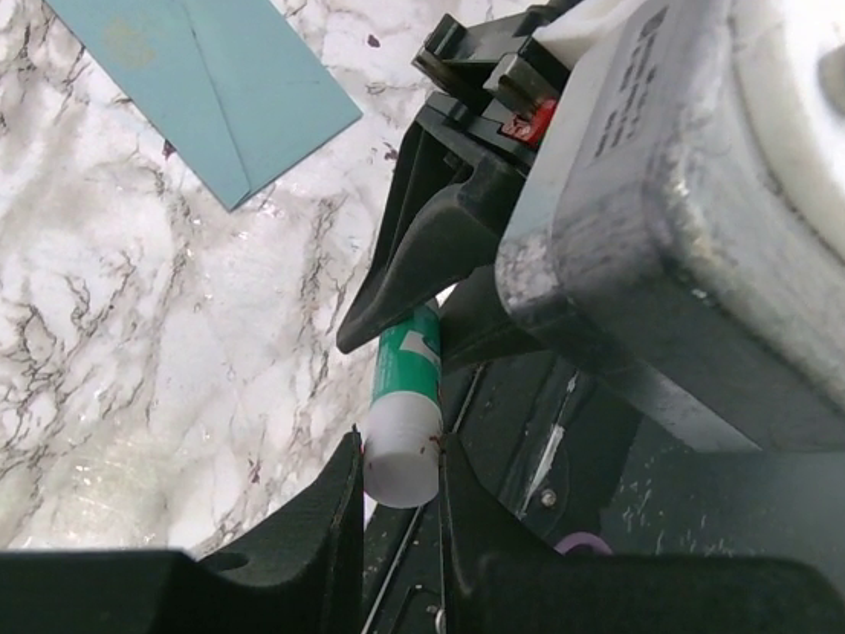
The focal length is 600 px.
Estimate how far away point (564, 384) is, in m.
0.422
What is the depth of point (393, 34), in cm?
40.4
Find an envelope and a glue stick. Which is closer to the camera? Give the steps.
Envelope: at (222, 75), depth: about 36.4 cm
Glue stick: at (402, 440), depth: about 13.6 cm
Comparison: 13.6 < 36.4
Closer: glue stick
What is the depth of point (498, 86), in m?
0.099
